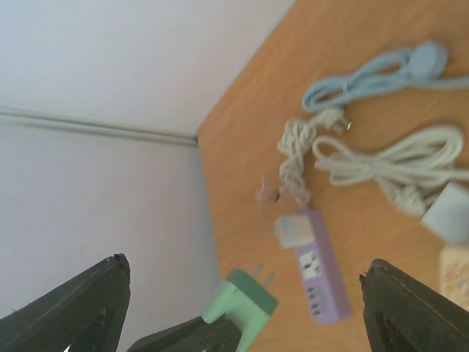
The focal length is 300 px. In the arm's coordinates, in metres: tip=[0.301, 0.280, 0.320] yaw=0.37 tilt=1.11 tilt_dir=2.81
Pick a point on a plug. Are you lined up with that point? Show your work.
Plug: at (242, 300)
Going straight down, the gripper lands: right of the image
Error right in the image ≈ -0.111 m
Error up in the image ≈ -0.040 m
Image right, in the arm's axes = (cos(yaw), sin(yaw)) = (cos(0.37), sin(0.37)) = (0.932, 0.362)
Image up, in the arm's axes = (-sin(yaw), cos(yaw)) = (-0.362, 0.932)
Move = error right × image right + error up × image up = -0.111 × (0.932, 0.362) + (-0.040) × (-0.362, 0.932) = (-0.089, -0.077) m
New position = tip + move = (0.301, 0.280) + (-0.089, -0.077) = (0.212, 0.203) m
Length of the move = √((-0.089)² + (-0.077)²) = 0.118 m
Lined up (within 0.02 m)? 0.118 ≥ 0.02, so no
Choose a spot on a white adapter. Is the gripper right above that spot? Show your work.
White adapter: at (459, 217)
Going straight down, the gripper lands: right of the image
Error right in the image ≈ -0.052 m
Error up in the image ≈ 0.019 m
Image right, in the arm's axes = (cos(yaw), sin(yaw)) = (cos(0.37), sin(0.37)) = (0.932, 0.362)
Image up, in the arm's axes = (-sin(yaw), cos(yaw)) = (-0.362, 0.932)
Move = error right × image right + error up × image up = -0.052 × (0.932, 0.362) + 0.019 × (-0.362, 0.932) = (-0.055, -0.001) m
New position = tip + move = (0.301, 0.280) + (-0.055, -0.001) = (0.246, 0.279) m
Length of the move = √((-0.055)² + (-0.001)²) = 0.055 m
Lined up (within 0.02 m)? 0.055 ≥ 0.02, so no
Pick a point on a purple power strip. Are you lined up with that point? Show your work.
Purple power strip: at (329, 303)
Going straight down, the gripper lands: right of the image
Error right in the image ≈ -0.216 m
Error up in the image ≈ -0.095 m
Image right, in the arm's axes = (cos(yaw), sin(yaw)) = (cos(0.37), sin(0.37)) = (0.932, 0.362)
Image up, in the arm's axes = (-sin(yaw), cos(yaw)) = (-0.362, 0.932)
Move = error right × image right + error up × image up = -0.216 × (0.932, 0.362) + (-0.095) × (-0.362, 0.932) = (-0.167, -0.167) m
New position = tip + move = (0.301, 0.280) + (-0.167, -0.167) = (0.134, 0.113) m
Length of the move = √((-0.167)² + (-0.167)²) = 0.236 m
Lined up (within 0.02 m)? 0.236 ≥ 0.02, so no
